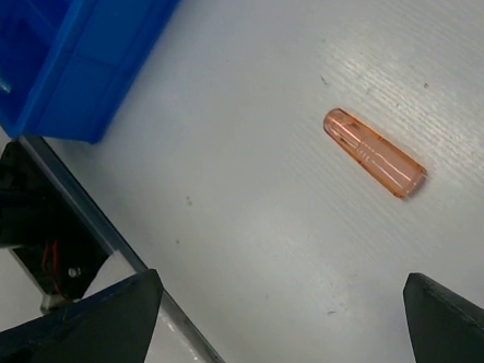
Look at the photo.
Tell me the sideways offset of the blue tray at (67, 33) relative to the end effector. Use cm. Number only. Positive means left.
17.5
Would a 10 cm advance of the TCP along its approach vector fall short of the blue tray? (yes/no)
yes
